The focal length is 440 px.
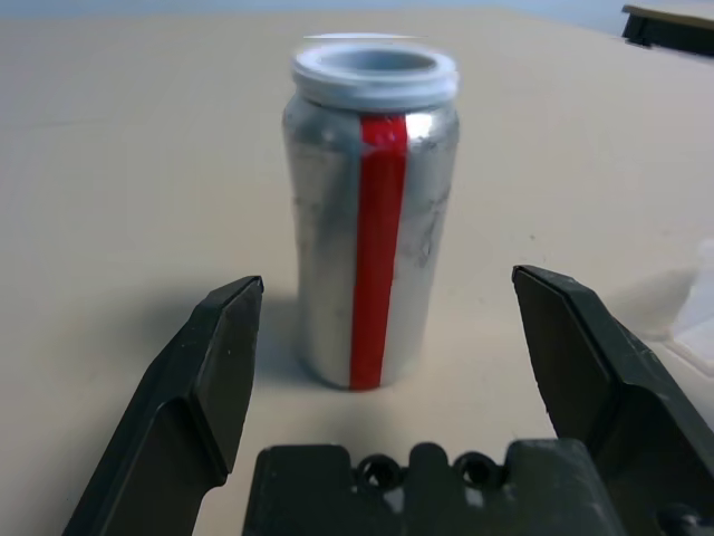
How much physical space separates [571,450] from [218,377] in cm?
6.5

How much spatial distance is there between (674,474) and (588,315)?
3.3 cm

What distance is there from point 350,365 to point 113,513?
0.106m

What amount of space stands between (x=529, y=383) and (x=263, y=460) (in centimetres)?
14.5

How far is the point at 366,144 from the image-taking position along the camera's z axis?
11.2cm

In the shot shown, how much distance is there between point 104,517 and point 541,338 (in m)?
0.095

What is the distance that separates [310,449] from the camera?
6.5 cm

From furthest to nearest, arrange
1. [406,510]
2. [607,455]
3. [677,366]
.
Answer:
[677,366] → [607,455] → [406,510]

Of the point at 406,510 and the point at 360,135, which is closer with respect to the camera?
the point at 406,510

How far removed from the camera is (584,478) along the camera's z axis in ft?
0.194

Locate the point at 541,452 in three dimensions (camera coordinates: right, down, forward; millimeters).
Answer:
(26, 26, 63)

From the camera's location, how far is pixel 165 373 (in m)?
0.082

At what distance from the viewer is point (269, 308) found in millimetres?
205

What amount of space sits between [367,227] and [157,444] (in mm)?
77

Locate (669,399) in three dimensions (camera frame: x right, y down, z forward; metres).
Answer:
(0.052, 0.022, 0.073)

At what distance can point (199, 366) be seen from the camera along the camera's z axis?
83mm

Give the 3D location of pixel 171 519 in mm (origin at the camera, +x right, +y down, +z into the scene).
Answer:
(-32, 43, 76)

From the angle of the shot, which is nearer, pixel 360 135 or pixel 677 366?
pixel 360 135

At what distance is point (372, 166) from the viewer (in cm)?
11.5

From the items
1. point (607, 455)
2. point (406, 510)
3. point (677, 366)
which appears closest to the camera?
point (406, 510)

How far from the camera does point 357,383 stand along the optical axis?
0.551 feet

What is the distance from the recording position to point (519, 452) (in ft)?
0.208

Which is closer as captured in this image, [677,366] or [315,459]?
[315,459]
